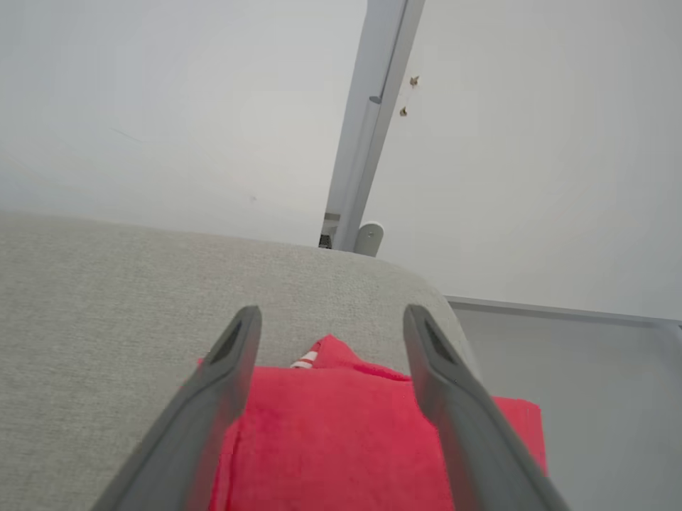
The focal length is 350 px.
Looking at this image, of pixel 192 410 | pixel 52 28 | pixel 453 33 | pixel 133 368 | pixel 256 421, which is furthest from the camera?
pixel 453 33

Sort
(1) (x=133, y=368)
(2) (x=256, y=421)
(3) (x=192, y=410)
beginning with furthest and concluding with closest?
(1) (x=133, y=368), (2) (x=256, y=421), (3) (x=192, y=410)

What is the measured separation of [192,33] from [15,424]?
35.8 centimetres

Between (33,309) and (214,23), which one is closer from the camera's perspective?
(33,309)

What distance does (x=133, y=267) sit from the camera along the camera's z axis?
307 mm

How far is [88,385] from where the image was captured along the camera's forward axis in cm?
22.1

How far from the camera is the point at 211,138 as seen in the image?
0.412 meters

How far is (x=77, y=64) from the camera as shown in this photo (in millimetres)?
334

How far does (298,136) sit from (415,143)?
17.5 cm

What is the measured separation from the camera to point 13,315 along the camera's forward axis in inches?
9.48

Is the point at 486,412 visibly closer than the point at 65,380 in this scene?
Yes

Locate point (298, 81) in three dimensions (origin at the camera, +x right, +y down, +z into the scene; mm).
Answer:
(-49, -197, 392)

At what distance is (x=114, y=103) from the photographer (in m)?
0.363

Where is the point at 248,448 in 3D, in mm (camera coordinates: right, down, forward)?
(-46, 95, 169)

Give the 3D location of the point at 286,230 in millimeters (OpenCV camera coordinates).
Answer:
(-82, -38, 526)

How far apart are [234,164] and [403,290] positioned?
26.2cm

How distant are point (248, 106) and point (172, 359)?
28.9 centimetres

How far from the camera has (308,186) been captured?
484mm

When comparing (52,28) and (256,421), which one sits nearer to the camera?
(256,421)

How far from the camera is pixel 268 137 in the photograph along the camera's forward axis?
1.400 ft

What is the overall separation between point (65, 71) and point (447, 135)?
0.471m

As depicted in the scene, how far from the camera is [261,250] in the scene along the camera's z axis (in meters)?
0.374
